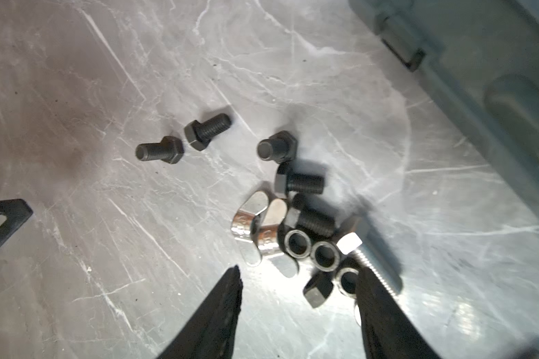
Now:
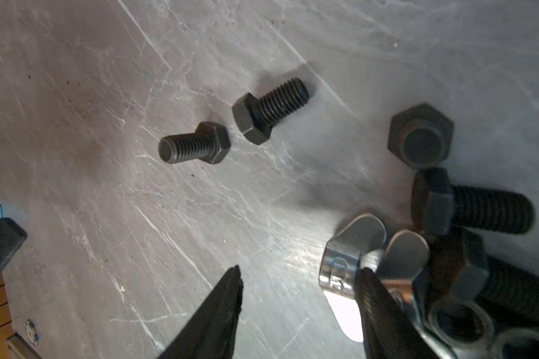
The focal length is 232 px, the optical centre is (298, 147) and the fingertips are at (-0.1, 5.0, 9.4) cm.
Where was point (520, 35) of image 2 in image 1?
[322, 102]
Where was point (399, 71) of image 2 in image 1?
[275, 114]
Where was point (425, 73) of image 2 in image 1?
[286, 115]
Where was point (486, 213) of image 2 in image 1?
[303, 184]
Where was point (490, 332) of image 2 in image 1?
[309, 246]
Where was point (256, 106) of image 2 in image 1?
[199, 127]
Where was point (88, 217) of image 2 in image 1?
[61, 210]
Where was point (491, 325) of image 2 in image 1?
[309, 242]
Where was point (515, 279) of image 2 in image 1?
[316, 216]
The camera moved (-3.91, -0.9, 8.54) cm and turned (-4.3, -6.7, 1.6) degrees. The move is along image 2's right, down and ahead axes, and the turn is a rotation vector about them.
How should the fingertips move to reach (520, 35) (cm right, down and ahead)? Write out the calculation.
In image 1: (322, 102)
Lens distortion: small
Corrected for the turn = (322, 102) rotated by (4.3, 6.7, -1.6) degrees = (349, 81)
Parallax in x = 349 - 520 = -171 px
Pixels from centre = 349 - 298 = 51 px
Depth = (focal length * move right - pixels from centre * move ahead) / parallax = (232 * (-3.91) - 51 * 8.54) / (-171) = (-907.12 - 435.54) / (-171) = -1342.66 / (-171) = 7.9 cm
Right of the camera: about 7.7 cm
Down from the camera: about -3.6 cm
From the fingertips = (right, down, depth) - fingertips = (7.7, -3.6, 7.9) - (-0.1, 5.0, 9.4) = (7.8, -8.6, -1.5) cm
Between the fingers? no
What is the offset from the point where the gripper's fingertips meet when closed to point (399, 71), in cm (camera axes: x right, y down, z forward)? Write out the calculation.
In image 1: (275, 114)
Lens distortion: small
Corrected for the turn = (275, 114) rotated by (4.3, 6.7, -1.6) degrees = (301, 96)
Parallax in x = 301 - 399 = -98 px
Pixels from centre = 301 - 298 = 3 px
Depth = (focal length * move right - pixels from centre * move ahead) / parallax = (232 * (-3.91) - 3 * 8.54) / (-98) = (-907.12 - 25.62) / (-98) = -932.74 / (-98) = 9.5 cm
Right of the camera: about 4.1 cm
Down from the camera: about -2.9 cm
From the fingertips = (right, down, depth) - fingertips = (4.1, -2.9, 9.5) - (-0.1, 5.0, 9.4) = (4.2, -7.9, 0.1) cm
Between the fingers? no
